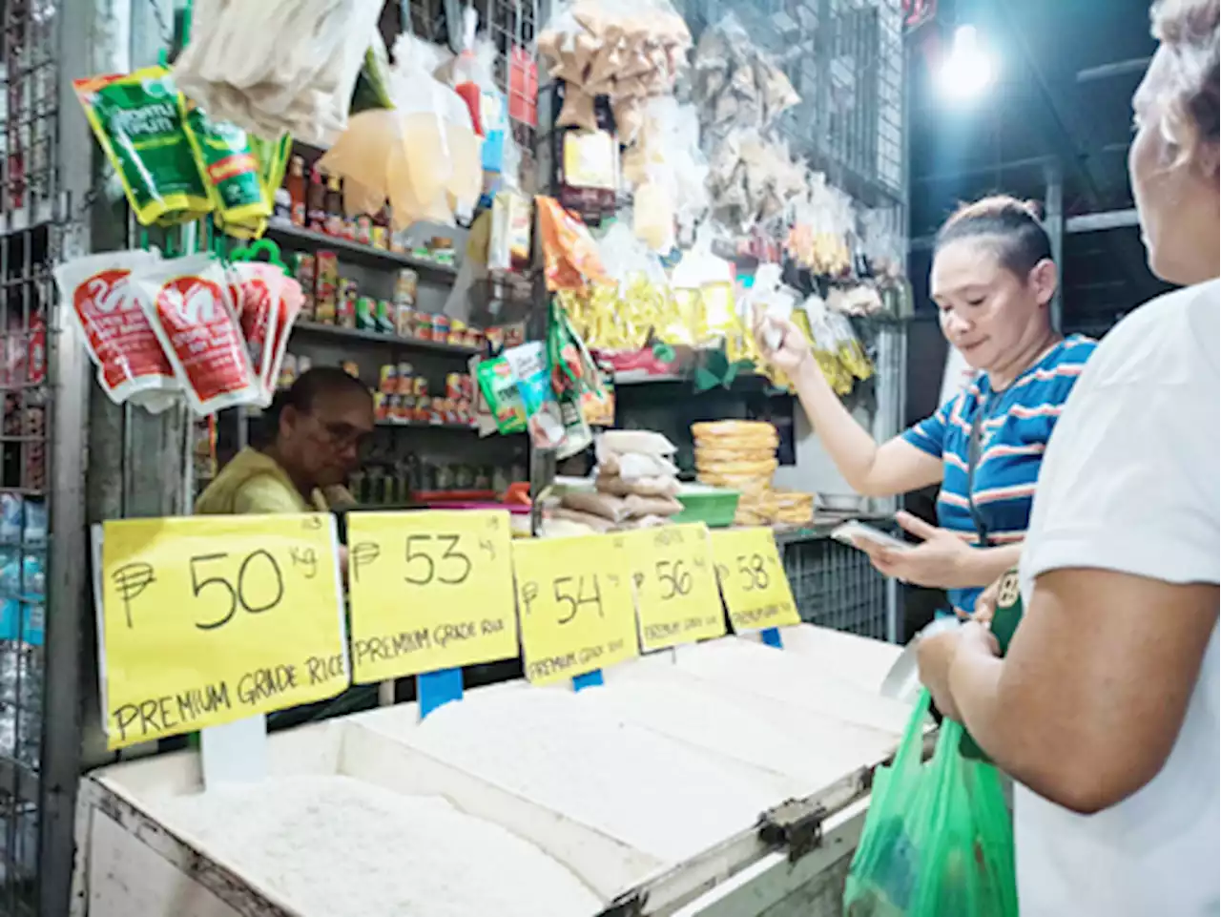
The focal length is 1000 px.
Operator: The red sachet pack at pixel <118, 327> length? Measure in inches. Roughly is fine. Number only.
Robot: 7
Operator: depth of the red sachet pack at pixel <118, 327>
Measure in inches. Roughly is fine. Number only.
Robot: 42
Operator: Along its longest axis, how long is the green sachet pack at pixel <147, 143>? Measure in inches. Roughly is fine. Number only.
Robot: 7
